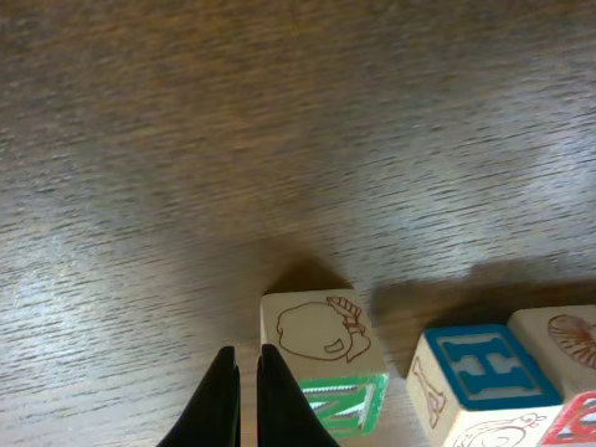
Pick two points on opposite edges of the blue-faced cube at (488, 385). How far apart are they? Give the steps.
Physical span ≈ 4.4 cm
Edges: (406, 385), (551, 385)
Span in the image = 551 - 406 = 145 px
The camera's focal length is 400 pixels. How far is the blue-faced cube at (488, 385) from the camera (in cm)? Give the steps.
Depth = focal length × physical span / span in the image = 400 × 4.4 / 145 = 12.1 cm
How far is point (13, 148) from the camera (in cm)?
9.2
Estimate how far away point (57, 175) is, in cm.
9.6
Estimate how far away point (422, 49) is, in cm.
8.5
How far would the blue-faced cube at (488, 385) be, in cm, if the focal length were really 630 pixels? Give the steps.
Depth = focal length × physical span / span in the image = 630 × 4.4 / 145 = 19.1 cm
